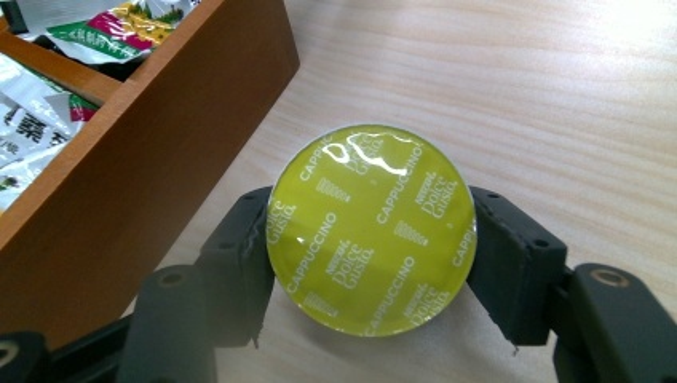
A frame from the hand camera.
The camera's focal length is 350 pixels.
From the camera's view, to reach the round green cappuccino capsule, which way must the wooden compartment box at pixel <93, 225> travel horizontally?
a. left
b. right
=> b
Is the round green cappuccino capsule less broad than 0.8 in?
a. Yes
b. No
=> b
